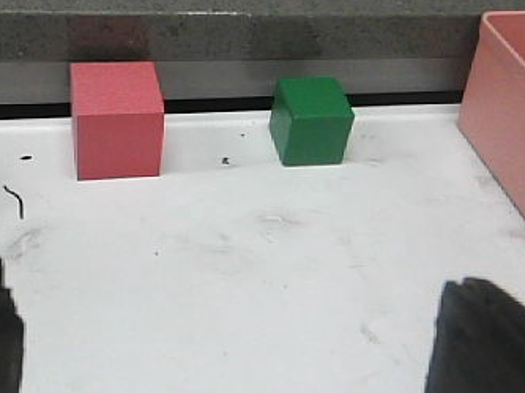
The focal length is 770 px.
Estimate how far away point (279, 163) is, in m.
0.594
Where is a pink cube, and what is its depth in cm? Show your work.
Location: (117, 97)
Edge pixels: (116, 64), (119, 176)
Apparent span = √((119 − 116)² + (176 − 64)²) = 112 px
True span ≈ 8.0 cm
Depth = focal length × true span / apparent span = 770 × 8.0 / 112 = 55.0 cm
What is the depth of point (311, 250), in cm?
53.0
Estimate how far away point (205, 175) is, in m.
0.572
